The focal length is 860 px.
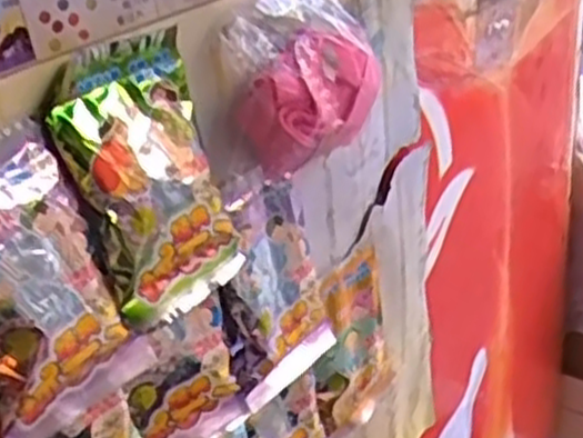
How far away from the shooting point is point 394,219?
51.3 centimetres

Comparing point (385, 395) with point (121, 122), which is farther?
point (385, 395)

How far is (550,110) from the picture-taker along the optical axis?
26.57 inches

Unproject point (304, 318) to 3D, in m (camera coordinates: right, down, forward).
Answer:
(0.007, 0.051, 0.441)

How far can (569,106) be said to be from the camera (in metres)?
0.70

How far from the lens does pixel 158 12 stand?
1.167ft

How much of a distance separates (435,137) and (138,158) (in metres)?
0.25

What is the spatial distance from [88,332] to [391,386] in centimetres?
27.7

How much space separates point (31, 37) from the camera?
0.32 m

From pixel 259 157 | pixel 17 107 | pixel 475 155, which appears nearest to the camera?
pixel 17 107

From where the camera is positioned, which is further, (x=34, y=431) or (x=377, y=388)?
(x=377, y=388)

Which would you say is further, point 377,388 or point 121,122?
point 377,388

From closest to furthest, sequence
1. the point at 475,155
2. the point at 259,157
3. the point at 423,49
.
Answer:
the point at 259,157
the point at 423,49
the point at 475,155

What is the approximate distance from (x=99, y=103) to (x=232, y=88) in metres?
0.07

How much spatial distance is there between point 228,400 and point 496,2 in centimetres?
31.8

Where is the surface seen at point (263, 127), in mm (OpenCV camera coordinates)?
(-12, -40, 384)

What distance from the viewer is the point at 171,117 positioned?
0.36m

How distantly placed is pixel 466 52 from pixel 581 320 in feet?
1.25

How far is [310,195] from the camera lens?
0.45 meters

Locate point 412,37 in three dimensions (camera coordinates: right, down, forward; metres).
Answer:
(0.070, -0.105, 0.501)

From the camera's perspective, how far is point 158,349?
1.239 ft

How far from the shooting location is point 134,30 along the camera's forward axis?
1.140 ft

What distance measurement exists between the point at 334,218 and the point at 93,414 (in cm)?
17.6
